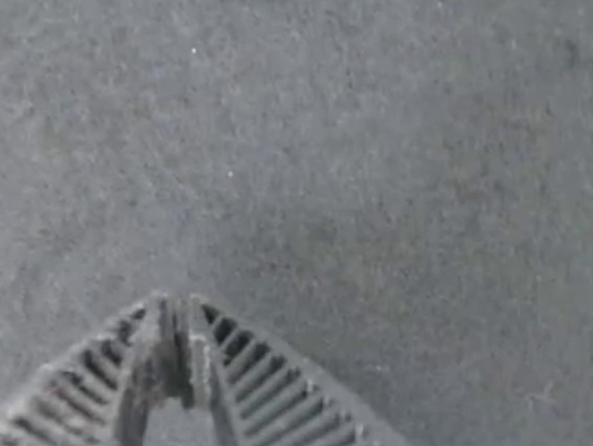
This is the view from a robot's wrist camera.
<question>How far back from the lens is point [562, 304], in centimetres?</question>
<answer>15.5cm</answer>
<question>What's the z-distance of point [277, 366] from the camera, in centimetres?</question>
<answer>11.0cm</answer>
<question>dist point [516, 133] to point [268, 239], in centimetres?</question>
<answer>5.8cm</answer>
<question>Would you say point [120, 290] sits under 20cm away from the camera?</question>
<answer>Yes</answer>
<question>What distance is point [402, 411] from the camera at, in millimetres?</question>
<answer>148mm</answer>
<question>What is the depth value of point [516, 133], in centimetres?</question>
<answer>15.7cm</answer>
